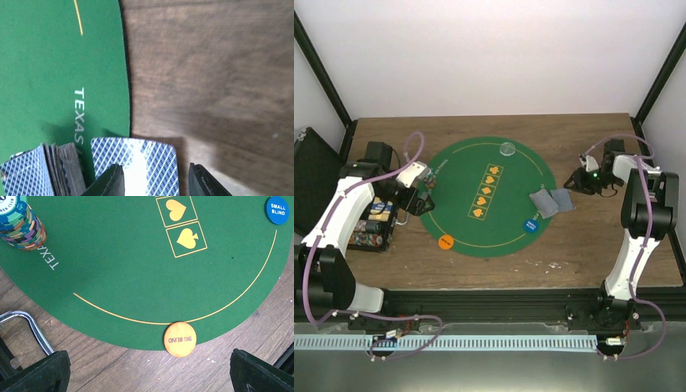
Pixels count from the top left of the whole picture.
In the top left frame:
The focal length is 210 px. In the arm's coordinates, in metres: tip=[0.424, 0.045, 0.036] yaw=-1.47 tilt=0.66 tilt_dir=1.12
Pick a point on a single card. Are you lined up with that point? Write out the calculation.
Single card: at (144, 171)
Spot straight below the gripper: (176, 162)
Error right in the image ≈ -0.020 m
Error up in the image ≈ -0.009 m
Image right, in the arm's axes = (cos(yaw), sin(yaw)) = (cos(-1.47), sin(-1.47)) = (0.101, -0.995)
Image up, in the arm's axes = (-sin(yaw), cos(yaw)) = (0.995, 0.101)
Move = error right × image right + error up × image up = -0.020 × (0.101, -0.995) + (-0.009) × (0.995, 0.101) = (-0.011, 0.019) m
New position = tip + move = (0.424, 0.045) + (-0.011, 0.019) = (0.413, 0.064) m
Length of the move = √((-0.011)² + 0.019²) = 0.022 m
Lined up (within 0.02 m)? 0.022 ≥ 0.02, so no
